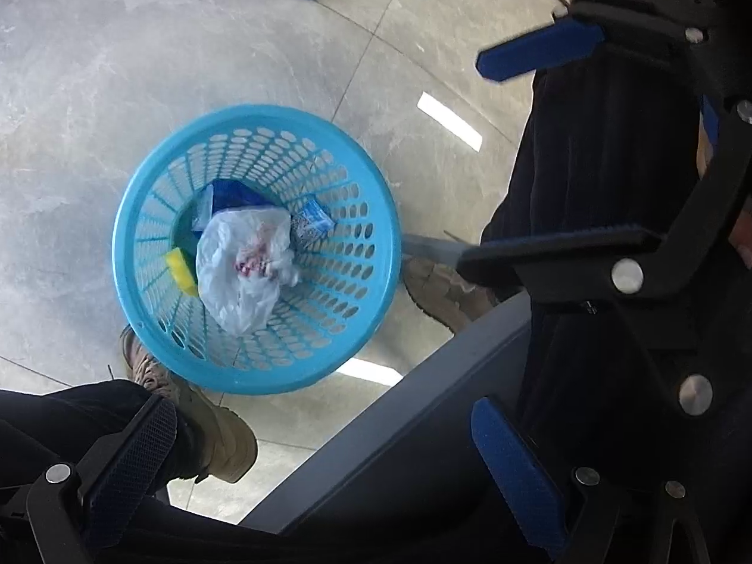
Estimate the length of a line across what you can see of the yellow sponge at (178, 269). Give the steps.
True span ≈ 6.1 cm
Endpoints: (170, 250), (190, 296)
Span in pixels = √((190 - 170)² + (296 - 250)²) = 50 px
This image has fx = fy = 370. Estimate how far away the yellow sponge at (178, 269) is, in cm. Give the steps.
Distance from the camera = focal length · true span / span in pixels = 370 · 6.1 / 50 = 45.1 cm
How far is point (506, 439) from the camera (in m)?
0.09
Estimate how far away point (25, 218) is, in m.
0.40
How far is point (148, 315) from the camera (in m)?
0.28
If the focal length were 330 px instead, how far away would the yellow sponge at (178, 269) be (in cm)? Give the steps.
Distance from the camera = focal length · true span / span in pixels = 330 · 6.1 / 50 = 40.3 cm
